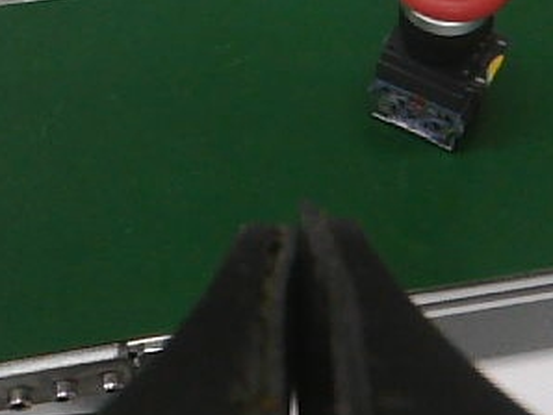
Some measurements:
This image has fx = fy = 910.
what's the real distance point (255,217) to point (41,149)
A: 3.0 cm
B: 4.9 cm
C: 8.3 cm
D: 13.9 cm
C
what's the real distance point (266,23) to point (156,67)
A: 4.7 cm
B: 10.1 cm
A
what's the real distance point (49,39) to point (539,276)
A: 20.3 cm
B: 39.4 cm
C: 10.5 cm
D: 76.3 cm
A
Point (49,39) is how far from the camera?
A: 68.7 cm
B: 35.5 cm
B
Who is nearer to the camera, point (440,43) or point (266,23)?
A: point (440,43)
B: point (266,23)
A
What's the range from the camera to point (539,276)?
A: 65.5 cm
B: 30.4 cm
B
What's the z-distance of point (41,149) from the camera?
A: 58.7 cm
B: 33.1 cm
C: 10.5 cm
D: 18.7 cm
B
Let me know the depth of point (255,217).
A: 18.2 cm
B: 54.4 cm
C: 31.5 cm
C
